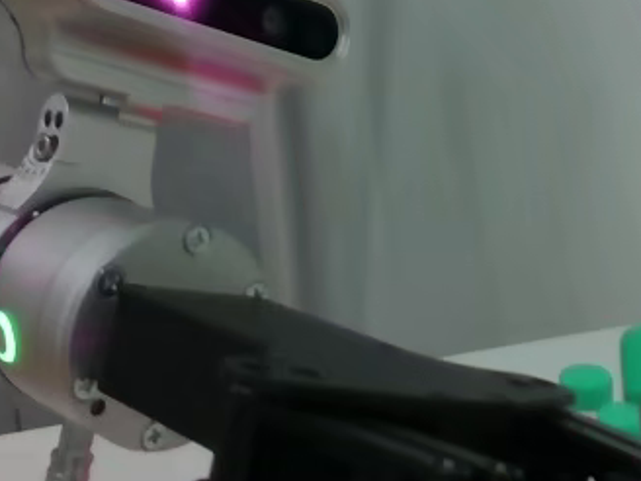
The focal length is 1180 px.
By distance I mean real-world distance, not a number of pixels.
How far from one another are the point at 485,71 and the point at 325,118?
42.5cm

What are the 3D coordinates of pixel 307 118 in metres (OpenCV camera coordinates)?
(-0.016, -0.147, 1.426)

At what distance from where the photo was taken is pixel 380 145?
47.53 inches

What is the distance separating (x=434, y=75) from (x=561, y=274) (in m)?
0.256

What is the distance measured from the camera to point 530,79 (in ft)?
2.905

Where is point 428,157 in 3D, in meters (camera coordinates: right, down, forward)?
(0.100, -0.077, 1.091)

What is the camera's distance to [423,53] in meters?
1.072

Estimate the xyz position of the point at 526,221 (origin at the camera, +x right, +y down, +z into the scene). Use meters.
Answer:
(0.163, -0.014, 0.925)

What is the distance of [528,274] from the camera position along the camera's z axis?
93.3cm

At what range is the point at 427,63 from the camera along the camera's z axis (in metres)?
1.066

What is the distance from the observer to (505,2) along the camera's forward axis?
907mm

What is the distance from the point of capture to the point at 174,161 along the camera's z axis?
1.620 m

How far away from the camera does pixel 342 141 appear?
4.303 feet

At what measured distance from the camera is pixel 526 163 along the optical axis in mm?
911

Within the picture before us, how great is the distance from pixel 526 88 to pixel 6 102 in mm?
918

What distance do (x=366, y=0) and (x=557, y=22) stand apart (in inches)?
15.00
